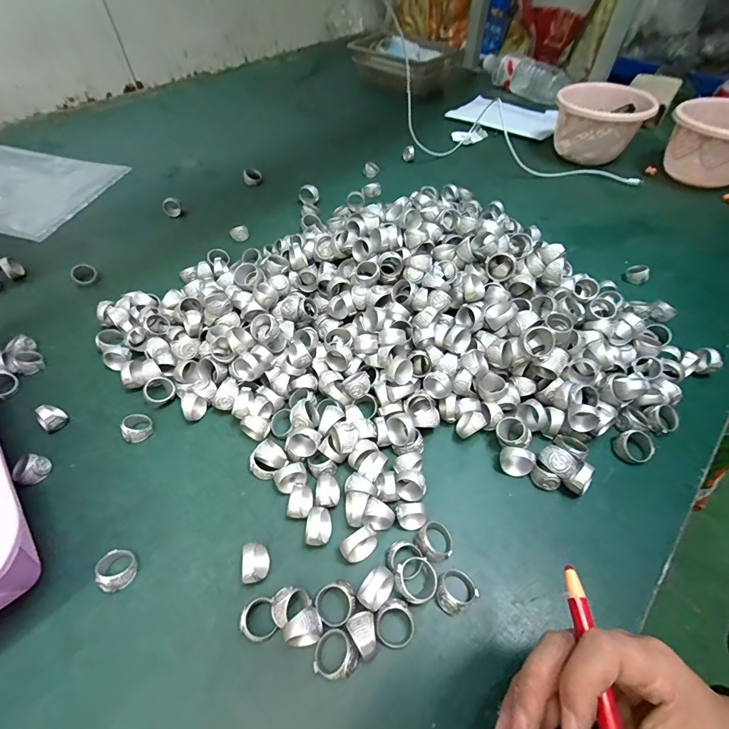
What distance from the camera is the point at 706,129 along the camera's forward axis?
0.557m

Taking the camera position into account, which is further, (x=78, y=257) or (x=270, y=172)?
(x=270, y=172)

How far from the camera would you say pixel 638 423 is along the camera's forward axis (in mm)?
333

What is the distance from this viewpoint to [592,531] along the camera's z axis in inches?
11.57

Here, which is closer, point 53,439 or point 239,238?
point 53,439

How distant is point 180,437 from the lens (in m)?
0.342

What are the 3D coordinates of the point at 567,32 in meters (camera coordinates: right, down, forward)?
(0.897, -1.465, 1.682)

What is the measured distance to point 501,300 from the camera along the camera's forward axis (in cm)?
35.2

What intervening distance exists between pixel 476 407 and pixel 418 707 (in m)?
0.207

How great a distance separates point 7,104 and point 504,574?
198.2 cm

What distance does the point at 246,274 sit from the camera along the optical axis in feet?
1.332

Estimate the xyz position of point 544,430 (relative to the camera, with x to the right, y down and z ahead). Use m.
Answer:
(0.160, 0.058, 0.338)

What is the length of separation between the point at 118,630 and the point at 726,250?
799mm

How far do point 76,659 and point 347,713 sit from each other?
0.179 m

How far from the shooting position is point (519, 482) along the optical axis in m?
0.316

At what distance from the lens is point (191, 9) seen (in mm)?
1500

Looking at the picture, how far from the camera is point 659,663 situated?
6.48 inches

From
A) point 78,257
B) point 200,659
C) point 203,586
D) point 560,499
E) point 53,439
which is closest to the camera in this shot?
point 200,659

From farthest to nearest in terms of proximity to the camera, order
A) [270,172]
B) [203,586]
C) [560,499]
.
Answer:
[270,172] > [560,499] > [203,586]

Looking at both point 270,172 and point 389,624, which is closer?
point 389,624

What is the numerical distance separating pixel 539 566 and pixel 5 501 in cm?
35.5

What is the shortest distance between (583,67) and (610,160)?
4.360ft

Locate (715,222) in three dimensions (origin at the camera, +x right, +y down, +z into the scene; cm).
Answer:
(52.9, -21.3, 57.4)
